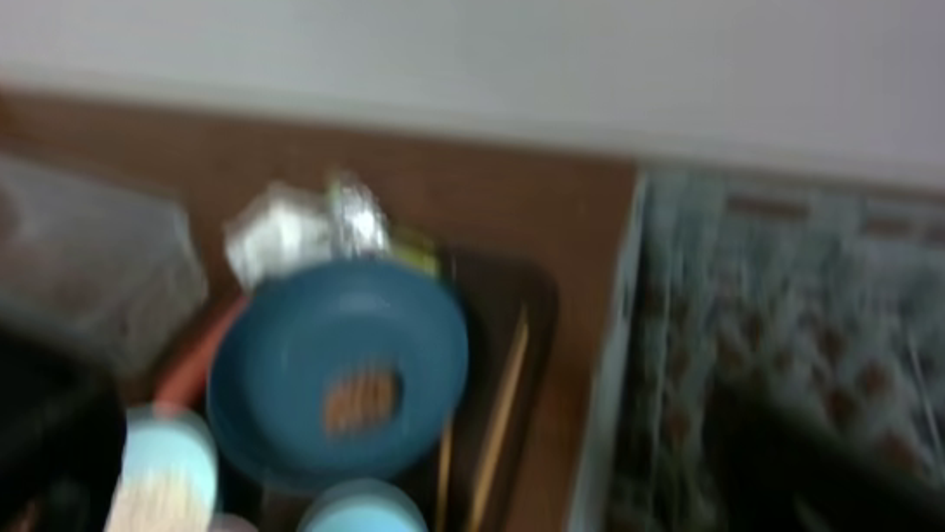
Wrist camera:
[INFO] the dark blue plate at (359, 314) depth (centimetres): 50.3
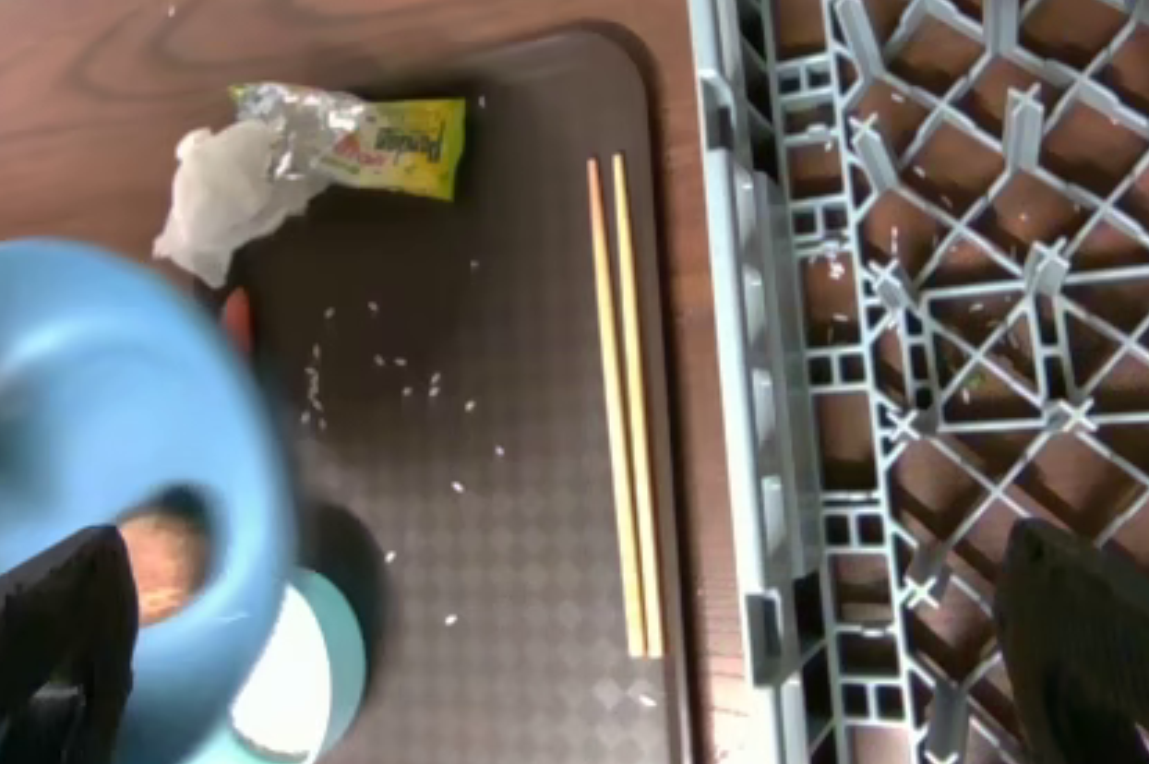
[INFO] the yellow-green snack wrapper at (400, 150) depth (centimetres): 51.0
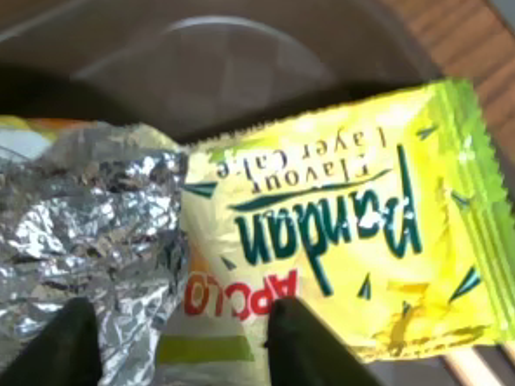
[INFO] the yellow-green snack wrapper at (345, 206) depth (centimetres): 12.4
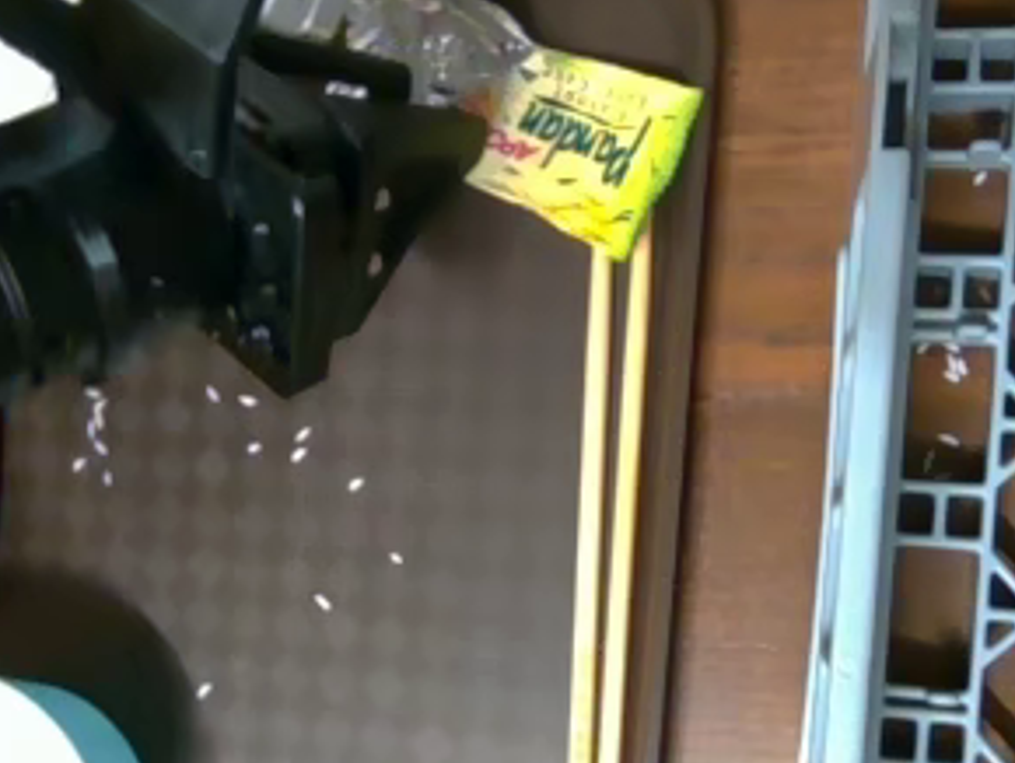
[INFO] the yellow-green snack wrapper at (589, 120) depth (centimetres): 35.9
